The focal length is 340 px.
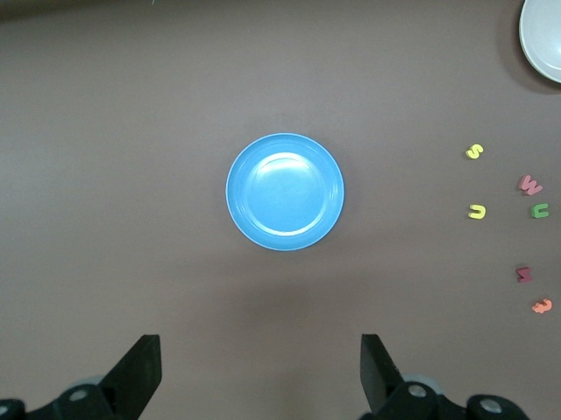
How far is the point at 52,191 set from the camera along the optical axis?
60.0 centimetres

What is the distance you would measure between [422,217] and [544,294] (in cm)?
26.3

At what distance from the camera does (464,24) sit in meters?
0.552

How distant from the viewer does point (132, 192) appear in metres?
0.597

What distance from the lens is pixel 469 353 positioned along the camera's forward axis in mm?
614

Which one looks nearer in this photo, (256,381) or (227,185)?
(227,185)

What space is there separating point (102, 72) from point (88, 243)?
0.302 metres

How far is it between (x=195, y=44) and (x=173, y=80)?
7.1 centimetres

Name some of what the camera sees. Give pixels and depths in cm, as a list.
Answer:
- blue plate [284,190]: 58.4 cm

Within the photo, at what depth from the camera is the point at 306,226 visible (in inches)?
23.20

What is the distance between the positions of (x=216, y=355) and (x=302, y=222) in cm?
29.6

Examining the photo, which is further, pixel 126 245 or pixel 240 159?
pixel 126 245

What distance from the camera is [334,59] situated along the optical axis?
22.20 inches

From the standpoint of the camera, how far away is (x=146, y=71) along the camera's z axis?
573 millimetres

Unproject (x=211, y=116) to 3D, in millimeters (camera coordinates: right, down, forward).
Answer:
(-122, -166, 579)

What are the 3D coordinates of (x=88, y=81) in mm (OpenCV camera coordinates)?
(-333, -227, 578)

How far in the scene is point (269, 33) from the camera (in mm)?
562
